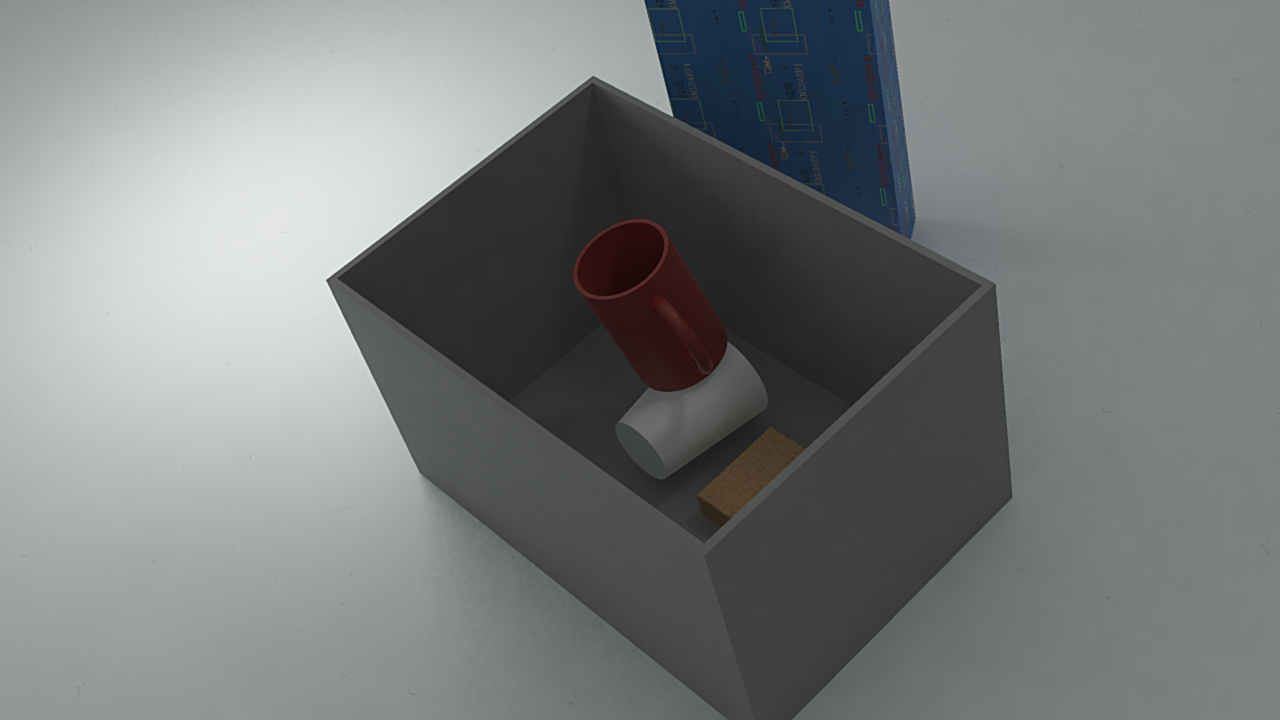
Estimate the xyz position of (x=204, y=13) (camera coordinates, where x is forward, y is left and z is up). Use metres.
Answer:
(1.867, 0.476, 0.379)

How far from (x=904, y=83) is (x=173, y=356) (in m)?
0.697

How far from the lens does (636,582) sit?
1100mm

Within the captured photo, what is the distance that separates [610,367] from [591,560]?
0.269m

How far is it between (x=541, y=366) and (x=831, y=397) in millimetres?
241

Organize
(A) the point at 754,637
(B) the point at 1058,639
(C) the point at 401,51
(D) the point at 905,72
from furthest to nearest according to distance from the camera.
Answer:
(C) the point at 401,51, (D) the point at 905,72, (B) the point at 1058,639, (A) the point at 754,637

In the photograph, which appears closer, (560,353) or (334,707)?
(334,707)

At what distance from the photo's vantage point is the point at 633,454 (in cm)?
127.5

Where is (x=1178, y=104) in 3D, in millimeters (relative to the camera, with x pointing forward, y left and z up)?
(1452, -458, 217)

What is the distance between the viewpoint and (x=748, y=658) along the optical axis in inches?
41.61

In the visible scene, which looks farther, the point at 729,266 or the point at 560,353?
the point at 560,353

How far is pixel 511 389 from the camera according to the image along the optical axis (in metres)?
1.374

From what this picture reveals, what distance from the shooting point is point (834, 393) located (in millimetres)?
1311

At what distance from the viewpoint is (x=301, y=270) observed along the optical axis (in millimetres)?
1546

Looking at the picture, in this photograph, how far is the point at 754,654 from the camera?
1060 millimetres

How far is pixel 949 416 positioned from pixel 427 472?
43.7 cm

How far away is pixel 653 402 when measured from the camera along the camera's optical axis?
1248mm
